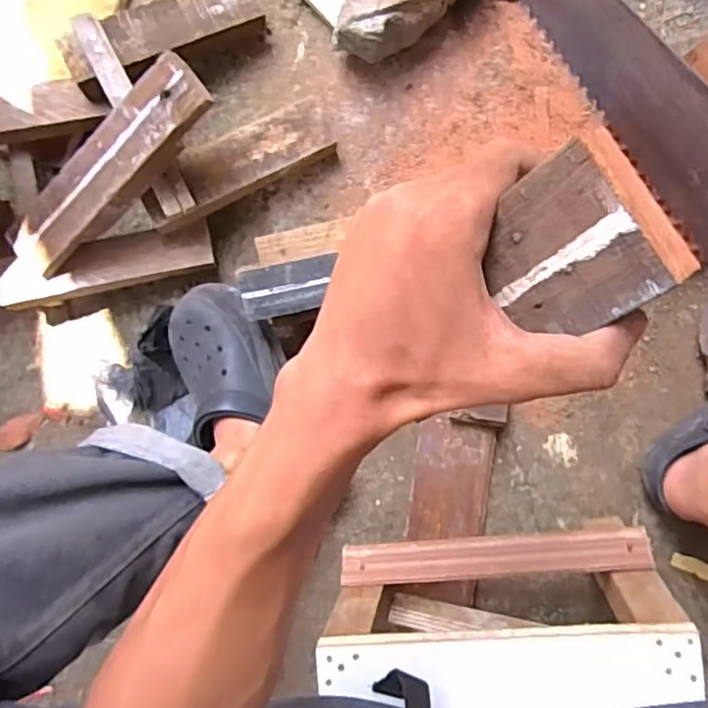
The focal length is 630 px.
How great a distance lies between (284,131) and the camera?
2.270 ft

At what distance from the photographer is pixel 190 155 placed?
26.87 inches

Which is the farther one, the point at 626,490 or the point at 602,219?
the point at 626,490

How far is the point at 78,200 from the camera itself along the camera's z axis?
25.30 inches

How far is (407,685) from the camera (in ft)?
1.406

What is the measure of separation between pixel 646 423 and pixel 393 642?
0.373 metres

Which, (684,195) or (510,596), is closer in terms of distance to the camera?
(684,195)

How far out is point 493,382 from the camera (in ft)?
0.747

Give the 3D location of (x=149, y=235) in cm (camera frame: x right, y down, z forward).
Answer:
(-22.6, -13.4, 71.3)

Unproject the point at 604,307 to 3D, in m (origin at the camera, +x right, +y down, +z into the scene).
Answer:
(0.088, -0.016, 0.213)

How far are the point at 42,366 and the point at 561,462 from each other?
24.35 inches

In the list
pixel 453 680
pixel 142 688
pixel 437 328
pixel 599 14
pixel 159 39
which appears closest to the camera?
pixel 599 14

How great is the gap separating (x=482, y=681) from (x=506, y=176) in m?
0.419

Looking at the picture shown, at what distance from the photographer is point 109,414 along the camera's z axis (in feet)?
2.441

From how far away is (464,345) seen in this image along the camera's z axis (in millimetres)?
230

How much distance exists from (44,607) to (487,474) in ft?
1.440

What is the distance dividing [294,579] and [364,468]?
44.6 centimetres

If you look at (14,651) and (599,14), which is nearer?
(599,14)

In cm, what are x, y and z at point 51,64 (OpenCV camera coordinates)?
(-36.2, -35.0, 76.3)

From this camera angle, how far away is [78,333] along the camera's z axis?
774mm

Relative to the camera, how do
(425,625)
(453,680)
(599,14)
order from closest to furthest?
(599,14)
(453,680)
(425,625)

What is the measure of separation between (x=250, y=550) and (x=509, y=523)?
0.490 m

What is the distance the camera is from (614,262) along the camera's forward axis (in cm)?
20.4
